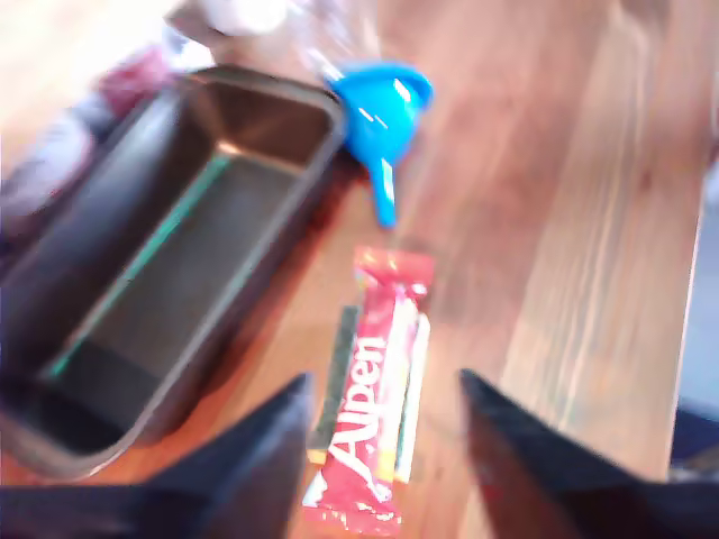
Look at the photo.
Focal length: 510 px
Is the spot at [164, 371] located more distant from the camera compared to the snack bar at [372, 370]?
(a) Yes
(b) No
(a) Yes
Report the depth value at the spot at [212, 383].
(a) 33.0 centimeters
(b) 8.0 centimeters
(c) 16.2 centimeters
(a) 33.0 centimeters
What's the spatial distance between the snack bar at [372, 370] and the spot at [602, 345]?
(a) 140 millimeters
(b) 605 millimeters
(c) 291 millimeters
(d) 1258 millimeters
(a) 140 millimeters
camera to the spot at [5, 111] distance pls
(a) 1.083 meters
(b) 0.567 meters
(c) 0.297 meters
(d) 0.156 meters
(c) 0.297 meters
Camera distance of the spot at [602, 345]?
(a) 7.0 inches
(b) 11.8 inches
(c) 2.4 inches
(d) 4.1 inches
(b) 11.8 inches
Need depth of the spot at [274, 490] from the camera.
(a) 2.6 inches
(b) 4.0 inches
(b) 4.0 inches
